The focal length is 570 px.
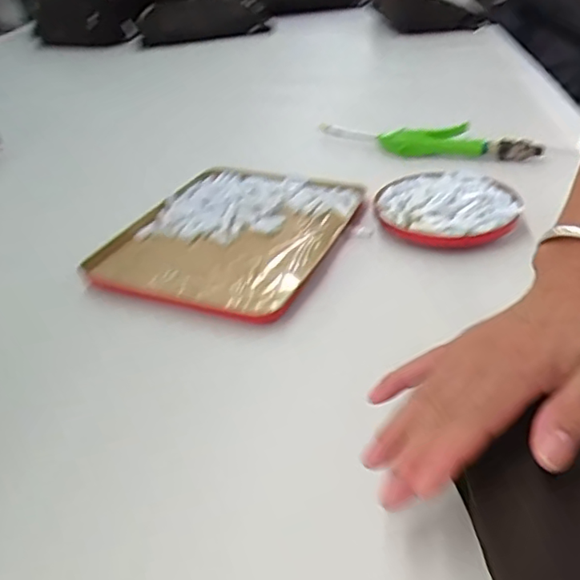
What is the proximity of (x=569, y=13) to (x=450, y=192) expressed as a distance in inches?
43.76

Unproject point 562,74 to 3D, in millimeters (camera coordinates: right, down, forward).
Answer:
(673, -531, 1410)

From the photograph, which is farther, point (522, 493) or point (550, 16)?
point (550, 16)

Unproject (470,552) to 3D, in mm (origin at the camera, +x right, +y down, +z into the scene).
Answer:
(86, 125, 272)

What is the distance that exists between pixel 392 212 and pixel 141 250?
0.244m

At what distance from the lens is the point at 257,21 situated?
5.016ft

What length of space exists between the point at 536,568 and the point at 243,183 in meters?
0.496

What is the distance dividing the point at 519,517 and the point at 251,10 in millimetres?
1575

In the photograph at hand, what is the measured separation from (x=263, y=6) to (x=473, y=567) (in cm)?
162.9

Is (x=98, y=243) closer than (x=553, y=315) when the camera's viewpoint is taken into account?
No

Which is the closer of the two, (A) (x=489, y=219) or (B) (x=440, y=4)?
(A) (x=489, y=219)

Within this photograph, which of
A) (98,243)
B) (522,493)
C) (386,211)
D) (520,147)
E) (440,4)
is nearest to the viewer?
(522,493)

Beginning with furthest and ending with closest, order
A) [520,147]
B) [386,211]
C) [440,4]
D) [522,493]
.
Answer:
1. [440,4]
2. [520,147]
3. [386,211]
4. [522,493]

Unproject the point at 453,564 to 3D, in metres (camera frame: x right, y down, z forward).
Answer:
(0.078, 0.130, 0.271)

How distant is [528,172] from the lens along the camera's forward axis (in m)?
0.649

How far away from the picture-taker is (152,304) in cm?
47.9

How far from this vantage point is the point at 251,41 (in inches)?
58.68

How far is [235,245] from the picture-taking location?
21.74 inches

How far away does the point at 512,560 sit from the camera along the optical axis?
0.242m

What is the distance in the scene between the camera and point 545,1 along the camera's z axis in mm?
1334

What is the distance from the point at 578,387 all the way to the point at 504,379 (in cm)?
3.3

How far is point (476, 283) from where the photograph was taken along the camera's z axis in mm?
512

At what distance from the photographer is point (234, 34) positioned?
4.793 feet
